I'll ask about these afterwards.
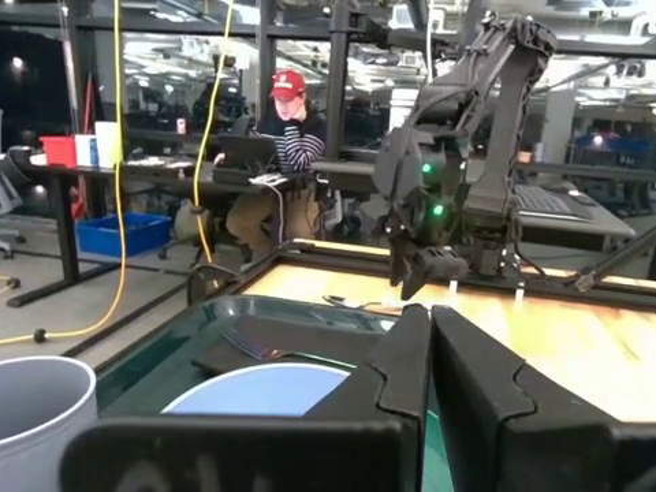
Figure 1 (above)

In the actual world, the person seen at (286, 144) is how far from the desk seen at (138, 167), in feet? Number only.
2.2
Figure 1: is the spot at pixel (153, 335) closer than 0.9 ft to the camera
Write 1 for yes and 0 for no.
0
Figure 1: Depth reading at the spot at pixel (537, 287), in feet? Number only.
2.2
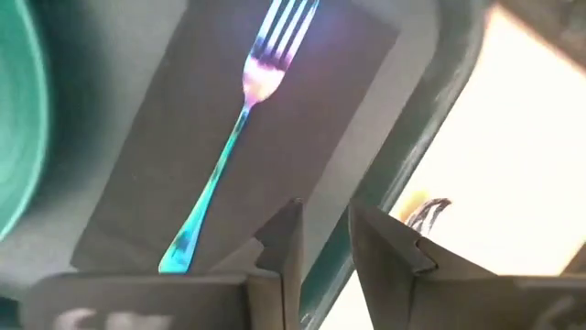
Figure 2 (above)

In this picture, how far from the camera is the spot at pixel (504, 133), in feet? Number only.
0.7
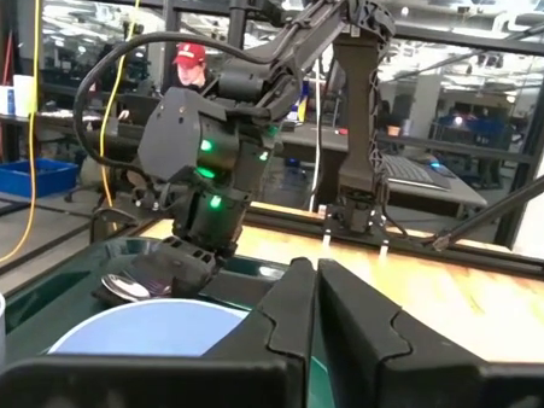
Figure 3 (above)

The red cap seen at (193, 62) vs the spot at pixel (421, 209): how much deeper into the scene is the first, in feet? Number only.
4.3
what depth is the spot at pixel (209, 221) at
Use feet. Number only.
1.3
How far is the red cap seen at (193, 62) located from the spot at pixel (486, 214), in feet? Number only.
6.7
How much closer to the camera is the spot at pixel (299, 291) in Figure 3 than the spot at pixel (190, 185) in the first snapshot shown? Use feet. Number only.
6.5
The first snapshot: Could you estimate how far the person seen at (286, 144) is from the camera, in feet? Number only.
7.4
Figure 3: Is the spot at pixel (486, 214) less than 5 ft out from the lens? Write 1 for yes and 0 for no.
1
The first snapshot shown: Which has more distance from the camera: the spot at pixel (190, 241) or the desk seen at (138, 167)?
spot at pixel (190, 241)
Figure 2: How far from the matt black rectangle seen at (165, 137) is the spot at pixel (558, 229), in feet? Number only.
0.9
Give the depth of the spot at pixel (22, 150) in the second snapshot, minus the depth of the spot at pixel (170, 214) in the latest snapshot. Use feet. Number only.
-0.8
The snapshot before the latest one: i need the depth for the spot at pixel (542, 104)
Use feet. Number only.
0.6
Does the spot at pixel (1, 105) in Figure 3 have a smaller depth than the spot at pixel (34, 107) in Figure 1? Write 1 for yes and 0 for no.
1
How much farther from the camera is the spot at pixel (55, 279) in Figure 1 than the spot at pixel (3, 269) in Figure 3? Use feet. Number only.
2.9
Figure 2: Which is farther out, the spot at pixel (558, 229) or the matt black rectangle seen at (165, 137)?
spot at pixel (558, 229)
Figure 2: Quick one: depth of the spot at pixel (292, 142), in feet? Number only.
0.6
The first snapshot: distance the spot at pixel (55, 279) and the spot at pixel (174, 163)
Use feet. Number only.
4.4
